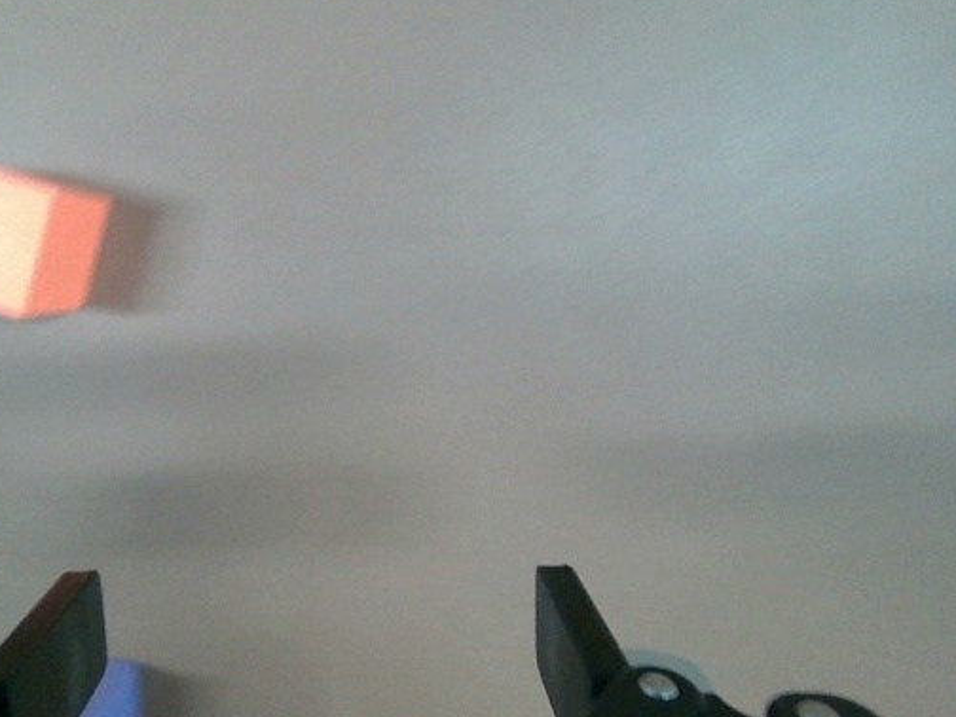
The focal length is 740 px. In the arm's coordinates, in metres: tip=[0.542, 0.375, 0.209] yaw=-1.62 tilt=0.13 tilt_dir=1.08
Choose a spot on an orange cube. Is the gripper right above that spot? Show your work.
Orange cube: at (0, 239)
Going straight down, the gripper lands at: (395, 401)
Gap right in the image ≈ -0.169 m
Gap up in the image ≈ 0.084 m
Image right, in the arm's axes = (cos(yaw), sin(yaw)) = (cos(-1.62), sin(-1.62)) = (-0.049, -0.999)
Image up, in the arm's axes = (-sin(yaw), cos(yaw)) = (0.999, -0.049)
Move = gap right × image right + gap up × image up = -0.169 × (-0.049, -0.999) + 0.084 × (0.999, -0.049) = (0.092, 0.165) m
Goal = tip + move = (0.542, 0.375) + (0.092, 0.165) = (0.634, 0.540) m
Length of the move = √(0.092² + 0.165²) = 0.189 m
Lined up (within 0.02 m)? 0.189 ≥ 0.02, so no
